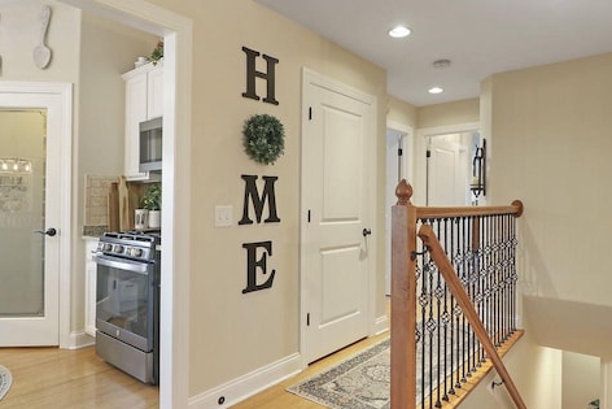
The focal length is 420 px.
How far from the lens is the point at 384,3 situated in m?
2.60

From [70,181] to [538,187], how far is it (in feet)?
13.2

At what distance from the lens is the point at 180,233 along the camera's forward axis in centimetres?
227

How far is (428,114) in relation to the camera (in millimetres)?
5167

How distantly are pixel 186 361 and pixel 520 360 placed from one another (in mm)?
2930

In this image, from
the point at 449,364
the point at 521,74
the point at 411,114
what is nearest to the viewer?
the point at 449,364

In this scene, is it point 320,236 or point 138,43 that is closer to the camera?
point 320,236

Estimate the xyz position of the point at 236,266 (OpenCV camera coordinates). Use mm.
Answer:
(-409, 374, 2562)

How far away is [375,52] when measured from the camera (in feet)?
11.3

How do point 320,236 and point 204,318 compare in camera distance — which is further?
point 320,236

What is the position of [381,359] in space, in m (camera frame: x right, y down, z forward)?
(0.59, 1.18, 3.17)

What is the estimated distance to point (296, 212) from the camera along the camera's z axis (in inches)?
117

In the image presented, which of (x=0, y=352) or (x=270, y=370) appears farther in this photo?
(x=0, y=352)

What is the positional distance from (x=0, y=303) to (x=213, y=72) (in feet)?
9.33

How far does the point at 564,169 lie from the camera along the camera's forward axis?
11.2ft

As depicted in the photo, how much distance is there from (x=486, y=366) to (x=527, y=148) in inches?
76.7

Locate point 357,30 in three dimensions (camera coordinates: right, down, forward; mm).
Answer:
(380, -1268, 3035)

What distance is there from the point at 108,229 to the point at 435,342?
3021 millimetres

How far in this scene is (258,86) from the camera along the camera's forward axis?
2695 mm

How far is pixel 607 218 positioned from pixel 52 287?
4.60 meters

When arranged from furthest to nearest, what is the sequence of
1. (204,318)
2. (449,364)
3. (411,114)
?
(411,114)
(449,364)
(204,318)

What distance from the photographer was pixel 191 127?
7.61 feet

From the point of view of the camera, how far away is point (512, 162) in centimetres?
371
